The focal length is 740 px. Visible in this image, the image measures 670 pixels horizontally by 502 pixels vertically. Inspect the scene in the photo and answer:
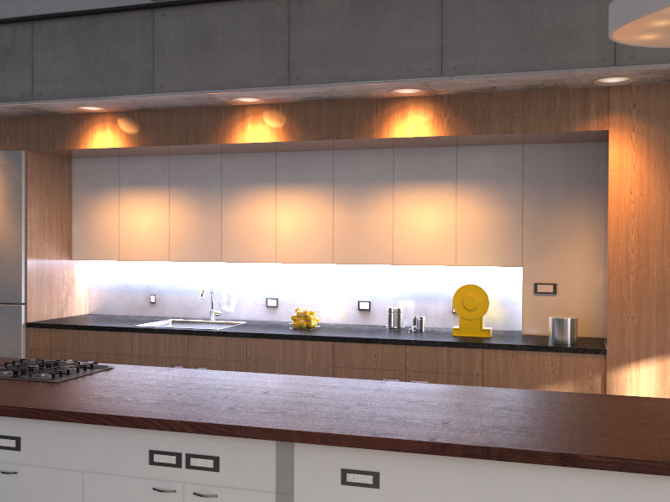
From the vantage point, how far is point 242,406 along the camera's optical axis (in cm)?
340

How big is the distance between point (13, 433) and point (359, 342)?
2.37m

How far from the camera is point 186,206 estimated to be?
6262 mm

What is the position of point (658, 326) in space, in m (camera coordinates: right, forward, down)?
(2.02, 4.58, 0.47)

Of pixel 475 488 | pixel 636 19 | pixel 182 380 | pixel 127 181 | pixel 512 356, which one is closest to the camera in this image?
pixel 475 488

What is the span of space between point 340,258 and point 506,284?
4.27ft

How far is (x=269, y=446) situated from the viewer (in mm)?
3143

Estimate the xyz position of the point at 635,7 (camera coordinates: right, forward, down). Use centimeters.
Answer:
(125, 306, -101)

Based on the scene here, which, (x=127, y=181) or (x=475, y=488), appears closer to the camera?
(x=475, y=488)

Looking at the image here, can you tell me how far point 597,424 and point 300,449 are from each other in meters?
1.24

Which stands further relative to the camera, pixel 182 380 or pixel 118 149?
pixel 118 149

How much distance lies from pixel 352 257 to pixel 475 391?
7.35ft

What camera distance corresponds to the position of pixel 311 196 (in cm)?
591

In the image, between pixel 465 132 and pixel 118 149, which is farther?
pixel 118 149

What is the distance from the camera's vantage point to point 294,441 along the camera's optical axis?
298 centimetres

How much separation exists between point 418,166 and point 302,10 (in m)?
1.49

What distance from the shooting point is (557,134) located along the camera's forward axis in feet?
16.1

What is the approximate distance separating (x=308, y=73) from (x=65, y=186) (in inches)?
112

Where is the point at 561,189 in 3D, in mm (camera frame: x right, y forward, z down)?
(1630, 5296, -444)

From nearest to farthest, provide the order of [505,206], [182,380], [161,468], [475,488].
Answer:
[475,488] → [161,468] → [182,380] → [505,206]

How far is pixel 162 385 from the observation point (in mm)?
3897

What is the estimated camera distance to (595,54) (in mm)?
4236

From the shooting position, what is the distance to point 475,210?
5.50m
